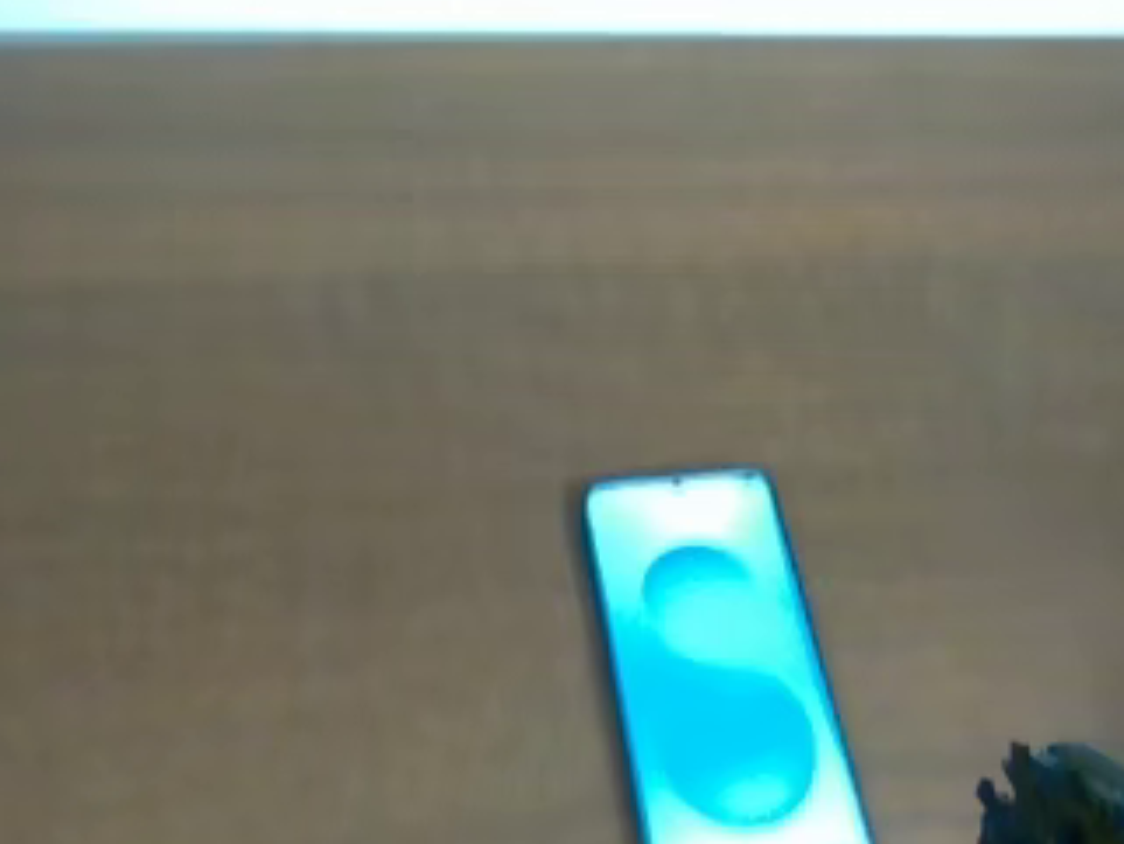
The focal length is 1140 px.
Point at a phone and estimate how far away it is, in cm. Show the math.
Position in the image: (744, 775)
Edge pixels: (621, 716), (824, 677)
Size in the image = sqrt((824 - 621)**2 + (716 - 677)**2) = 207 px
True size ~ 7.5 cm
Depth = focal length * true size / size in the image = 1140 * 7.5 / 207 = 41.3 cm
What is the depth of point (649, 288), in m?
0.501
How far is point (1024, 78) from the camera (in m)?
0.597
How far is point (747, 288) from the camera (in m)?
0.506
